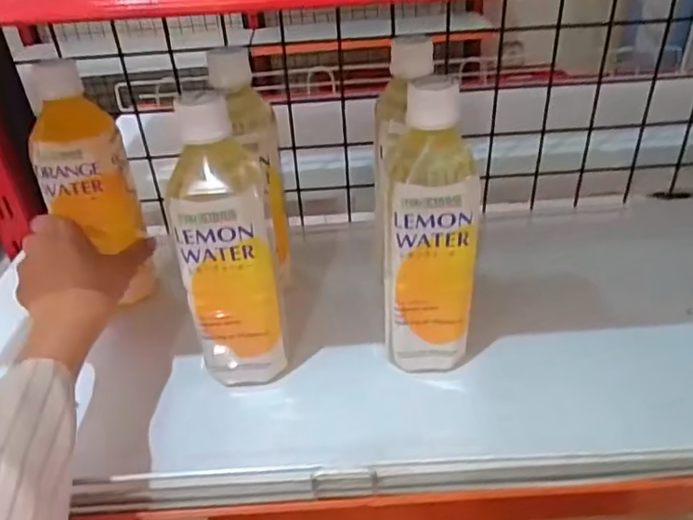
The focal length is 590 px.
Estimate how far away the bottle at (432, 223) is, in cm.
39.3
